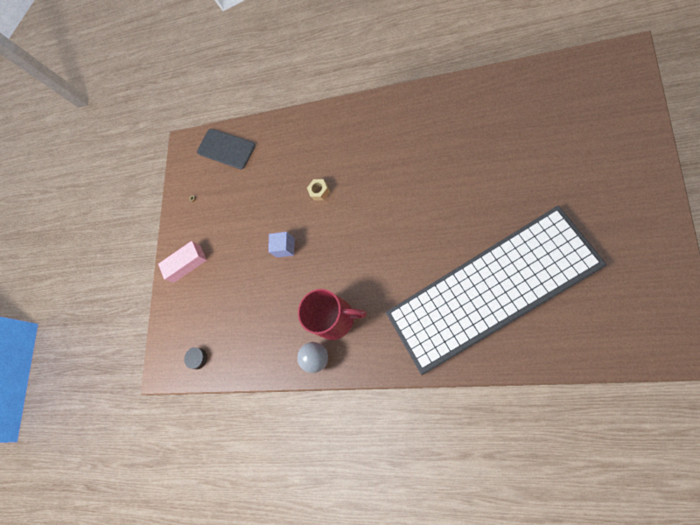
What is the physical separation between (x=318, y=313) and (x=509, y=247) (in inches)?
14.79

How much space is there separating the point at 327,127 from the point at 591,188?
1.783 feet

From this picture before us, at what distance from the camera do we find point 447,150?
3.261 feet

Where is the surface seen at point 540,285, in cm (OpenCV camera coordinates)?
(32.0, 3.9, 85.1)

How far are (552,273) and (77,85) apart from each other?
115.67 inches

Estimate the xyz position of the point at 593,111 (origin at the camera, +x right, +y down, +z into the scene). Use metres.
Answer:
(0.444, -0.275, 0.923)

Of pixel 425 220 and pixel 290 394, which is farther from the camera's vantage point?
pixel 290 394

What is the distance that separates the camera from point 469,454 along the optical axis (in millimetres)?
1685

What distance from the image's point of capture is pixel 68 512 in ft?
6.92

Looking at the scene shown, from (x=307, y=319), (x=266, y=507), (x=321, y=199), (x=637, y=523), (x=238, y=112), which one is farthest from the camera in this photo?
(x=238, y=112)

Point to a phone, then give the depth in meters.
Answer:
(226, 149), 1.163 meters

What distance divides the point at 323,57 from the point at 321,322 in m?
1.75

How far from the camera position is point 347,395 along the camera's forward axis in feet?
6.14

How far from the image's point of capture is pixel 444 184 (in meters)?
0.98

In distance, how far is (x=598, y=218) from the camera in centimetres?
86.8

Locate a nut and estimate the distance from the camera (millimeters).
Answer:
(317, 185), 1055 millimeters

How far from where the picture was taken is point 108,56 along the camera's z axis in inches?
112.14

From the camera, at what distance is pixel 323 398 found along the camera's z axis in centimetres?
189.8

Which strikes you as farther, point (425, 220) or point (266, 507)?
point (266, 507)
